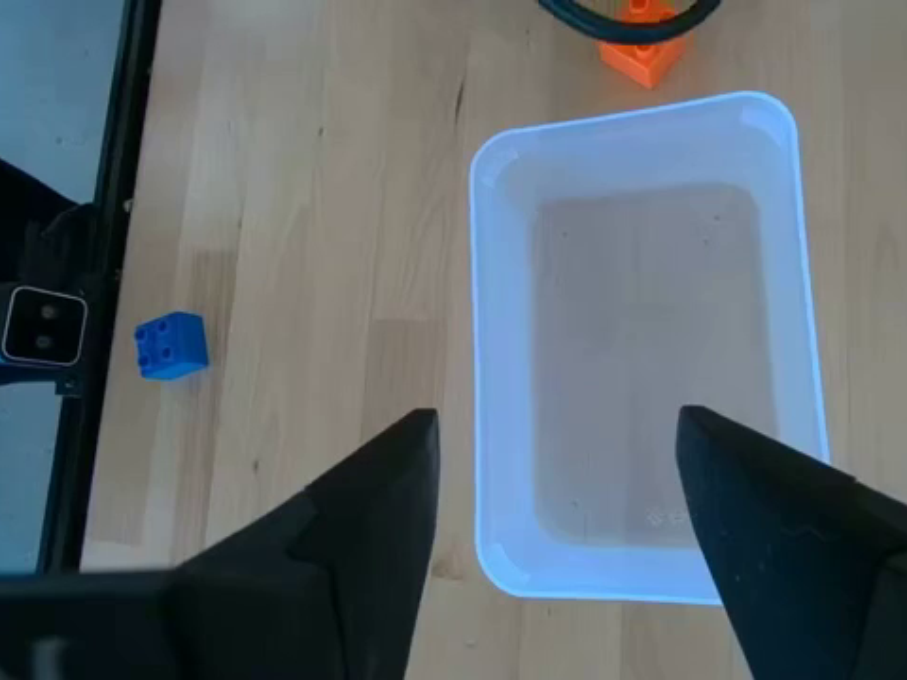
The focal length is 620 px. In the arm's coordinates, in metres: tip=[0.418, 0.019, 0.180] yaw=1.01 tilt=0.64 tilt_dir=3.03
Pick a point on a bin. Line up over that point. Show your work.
Bin: at (641, 340)
Going straight down, the gripper lands at: (658, 461)
Error right in the image ≈ -0.005 m
Error up in the image ≈ 0.057 m
Image right, in the arm's axes = (cos(yaw), sin(yaw)) = (cos(1.01), sin(1.01)) = (0.532, 0.847)
Image up, in the arm's axes = (-sin(yaw), cos(yaw)) = (-0.847, 0.532)
Move = error right * image right + error up * image up = -0.005 * (0.532, 0.847) + 0.057 * (-0.847, 0.532) = (-0.051, 0.026) m
New position = tip + move = (0.418, 0.019) + (-0.051, 0.026) = (0.367, 0.045) m
Distance to move = sqrt((-0.051)^2 + 0.026^2) = 0.057 m
Lined up to begin with (within 0.02 m)? 0.057 >= 0.02, so no
